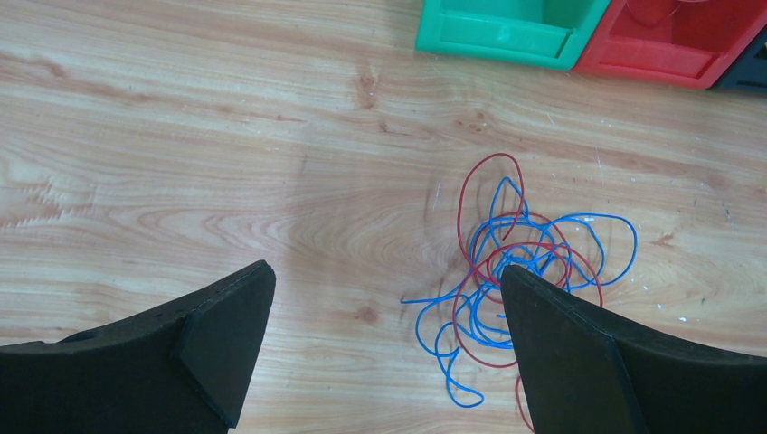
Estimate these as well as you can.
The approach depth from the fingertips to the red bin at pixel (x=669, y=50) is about 20 cm.
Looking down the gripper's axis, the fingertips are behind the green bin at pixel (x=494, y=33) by 19 cm.
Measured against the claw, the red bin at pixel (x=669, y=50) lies right.
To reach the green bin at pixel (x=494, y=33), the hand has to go right.
